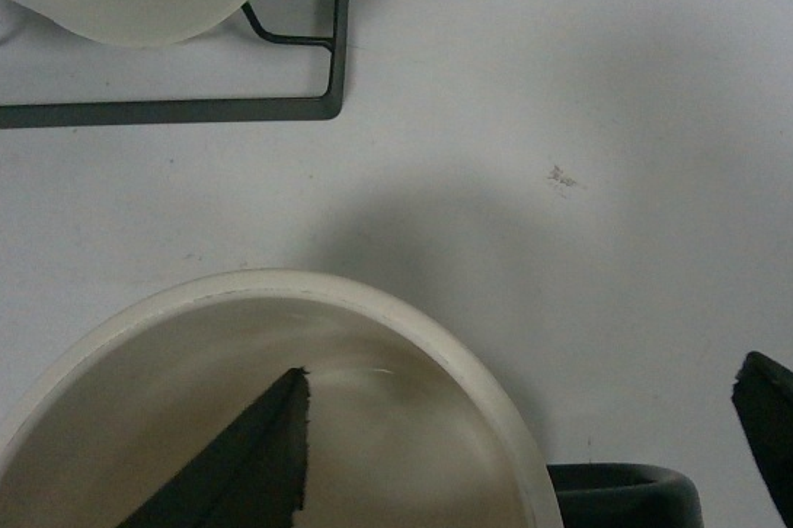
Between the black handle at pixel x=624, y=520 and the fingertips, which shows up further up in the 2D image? the fingertips
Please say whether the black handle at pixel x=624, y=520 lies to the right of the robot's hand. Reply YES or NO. YES
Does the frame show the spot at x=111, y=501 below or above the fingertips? below
